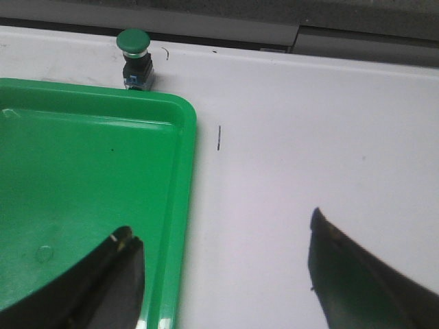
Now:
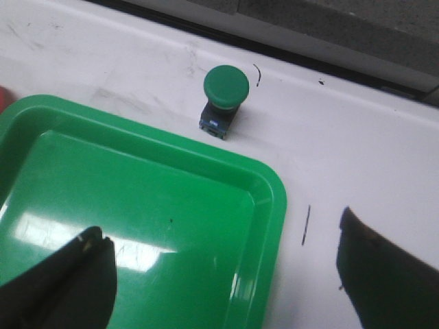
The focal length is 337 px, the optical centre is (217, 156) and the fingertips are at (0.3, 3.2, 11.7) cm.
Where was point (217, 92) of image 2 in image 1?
[127, 43]
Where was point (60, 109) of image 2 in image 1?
[11, 84]
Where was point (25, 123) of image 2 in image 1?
out of view
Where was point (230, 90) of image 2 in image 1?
[135, 41]
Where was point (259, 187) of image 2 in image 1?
[177, 115]
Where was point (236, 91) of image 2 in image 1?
[140, 41]
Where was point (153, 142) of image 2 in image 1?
[89, 95]
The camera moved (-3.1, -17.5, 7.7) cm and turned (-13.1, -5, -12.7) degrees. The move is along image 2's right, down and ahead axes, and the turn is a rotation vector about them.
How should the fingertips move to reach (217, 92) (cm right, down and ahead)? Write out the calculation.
Match in image 1: (127, 43)
Lens distortion: small
With the camera's turn undone = (127, 43) rotated by (13.1, 5, 12.7) degrees = (188, -65)
Shift in y = -65 - 92 = -157 px
Pixels from centre = -65 - 156 = -221 px
Depth = (focal length · move down - pixels from centre · move ahead) / shift = (337 · (-17.5) - (-221) · 7.7) / (-157) = (-5897.5 - (-1701.7)) / (-157) = -4195.8 / (-157) = 26.7 cm
Right of the camera = (x - centre x) · depth / focal length = (217 - 217) · 26.7 / 337 = 0.0 cm
Down from the camera = (y - centre y) · depth / focal length = (92 - 156) · 26.7 / 337 = -5.1 cm
From the fingertips = (right, down, depth) - fingertips = (0.0, -5.1, 26.7) - (0.3, 3.2, 11.7) = (-0.3, -8.3, 15.0) cm
Would the fingertips close on that exact spot? no
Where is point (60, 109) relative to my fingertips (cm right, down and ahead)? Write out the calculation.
Match in image 1: (11, 84)
Lens distortion: small
With the camera's turn undone = (11, 84) rotated by (13.1, 5, 12.7) degrees = (63, -40)
Shift in y = -40 - 109 = -149 px
Pixels from centre = -40 - 156 = -196 px
Depth = (focal length · move down - pixels from centre · move ahead) / shift = (337 · (-17.5) - (-196) · 7.7) / (-149) = (-5897.5 - (-1509.2)) / (-149) = -4388.3 / (-149) = 29.5 cm
Right of the camera = (x - centre x) · depth / focal length = (60 - 217) · 29.5 / 337 = -13.7 cm
Down from the camera = (y - centre y) · depth / focal length = (109 - 156) · 29.5 / 337 = -4.1 cm
From the fingertips = (right, down, depth) - fingertips = (-13.7, -4.1, 29.5) - (0.3, 3.2, 11.7) = (-14.0, -7.3, 17.8) cm
Would the fingertips close on that exact spot? no
